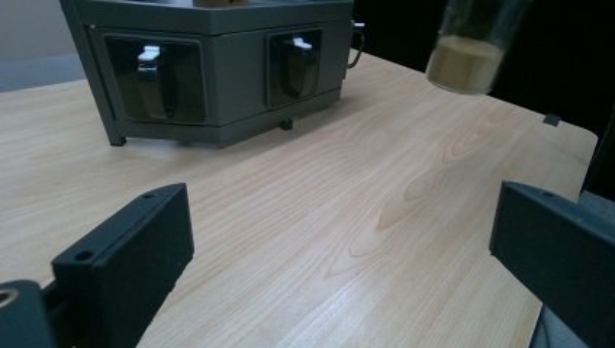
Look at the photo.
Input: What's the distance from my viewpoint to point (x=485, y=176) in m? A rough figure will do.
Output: approximately 0.43 m
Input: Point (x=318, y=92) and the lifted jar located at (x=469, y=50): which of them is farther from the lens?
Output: point (x=318, y=92)
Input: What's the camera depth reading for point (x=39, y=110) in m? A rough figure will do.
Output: approximately 0.44 m
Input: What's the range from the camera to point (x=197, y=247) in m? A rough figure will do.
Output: approximately 0.28 m
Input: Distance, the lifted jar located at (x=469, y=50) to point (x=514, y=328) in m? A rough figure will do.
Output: approximately 0.25 m
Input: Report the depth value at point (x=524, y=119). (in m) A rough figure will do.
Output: approximately 0.63 m
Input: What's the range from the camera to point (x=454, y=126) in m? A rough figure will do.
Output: approximately 0.56 m
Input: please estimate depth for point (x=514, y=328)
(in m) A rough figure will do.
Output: approximately 0.25 m
